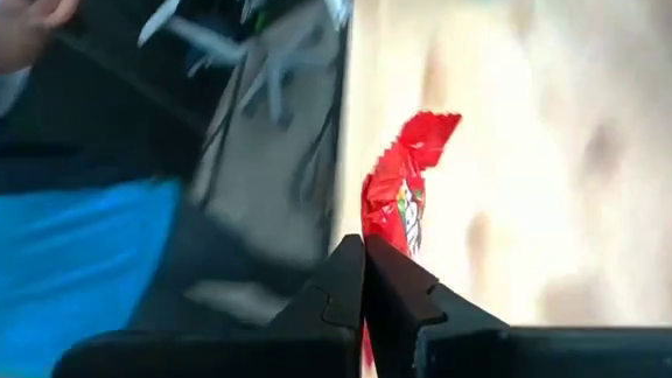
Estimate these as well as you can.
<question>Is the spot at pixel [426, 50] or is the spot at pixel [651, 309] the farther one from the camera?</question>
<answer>the spot at pixel [426, 50]</answer>
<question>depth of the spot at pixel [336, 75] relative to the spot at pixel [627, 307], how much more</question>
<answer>0.294 meters</answer>
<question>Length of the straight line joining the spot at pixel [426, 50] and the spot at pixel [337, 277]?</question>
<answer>0.430 meters</answer>
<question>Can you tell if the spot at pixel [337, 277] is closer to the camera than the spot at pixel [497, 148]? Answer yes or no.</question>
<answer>yes</answer>
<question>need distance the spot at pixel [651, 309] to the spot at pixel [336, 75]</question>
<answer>0.429 meters</answer>
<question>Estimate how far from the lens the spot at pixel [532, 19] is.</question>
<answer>0.381 meters</answer>
